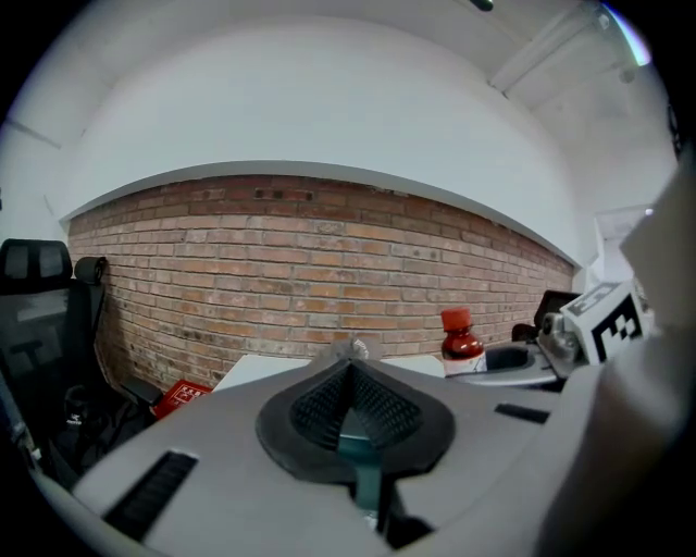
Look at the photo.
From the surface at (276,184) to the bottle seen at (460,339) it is 0.705 meters.
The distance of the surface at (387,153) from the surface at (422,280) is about 0.501 meters.
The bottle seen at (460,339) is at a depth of 0.135 meters.
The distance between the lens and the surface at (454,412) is 0.045 meters.
